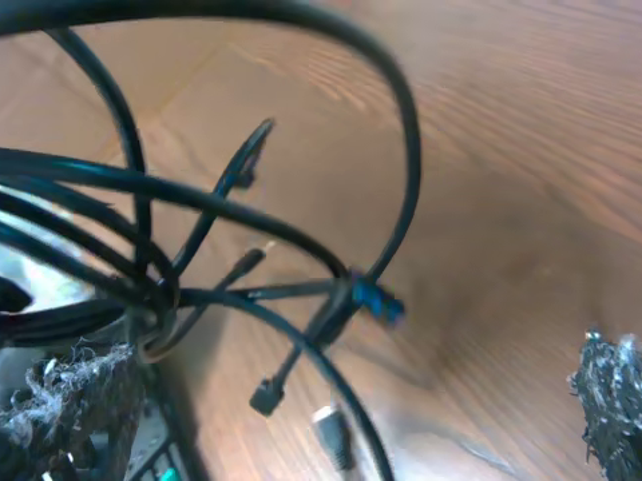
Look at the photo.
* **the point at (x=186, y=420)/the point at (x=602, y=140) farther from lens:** the point at (x=186, y=420)
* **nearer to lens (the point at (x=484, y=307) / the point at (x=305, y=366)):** the point at (x=484, y=307)
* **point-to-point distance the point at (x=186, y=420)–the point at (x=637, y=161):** 0.473 meters
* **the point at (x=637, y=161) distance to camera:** 0.325 meters
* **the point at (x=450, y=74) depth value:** 0.489 meters
